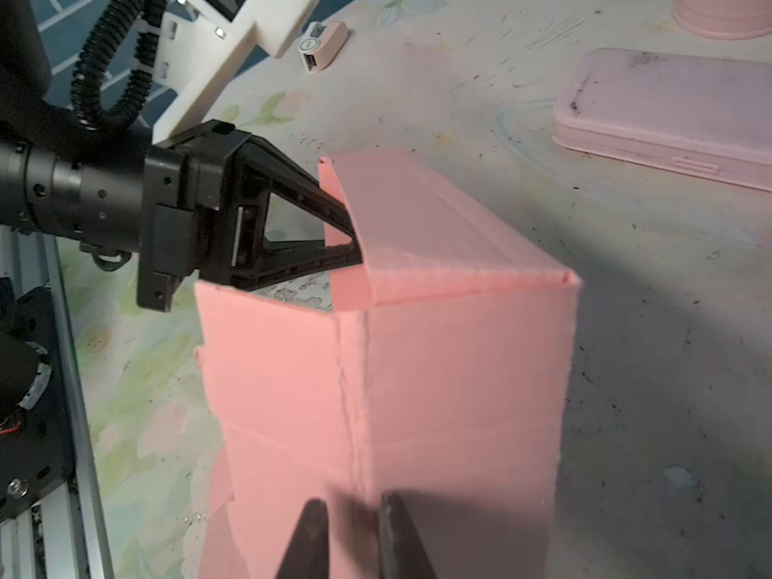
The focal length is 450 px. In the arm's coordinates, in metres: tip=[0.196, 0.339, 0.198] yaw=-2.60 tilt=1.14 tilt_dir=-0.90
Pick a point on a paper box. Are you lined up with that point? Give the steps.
Paper box: at (404, 391)
Where the gripper would land if lowered straight down: (341, 521)
Gap right in the image: about 0.018 m
Gap up in the image: about 0.016 m
Image right, in the arm's axes = (cos(yaw), sin(yaw)) = (cos(-2.60), sin(-2.60)) = (-0.857, -0.516)
Image up, in the arm's axes = (-sin(yaw), cos(yaw)) = (0.516, -0.857)
Move = gap right * image right + gap up * image up = 0.018 * (-0.857, -0.516) + 0.016 * (0.516, -0.857) = (-0.007, -0.023) m
New position = tip + move = (0.196, 0.339) + (-0.007, -0.023) = (0.189, 0.316) m
Length of the move = sqrt((-0.007)^2 + (-0.023)^2) = 0.024 m
Lined up (within 0.02 m)? 0.024 >= 0.02, so no
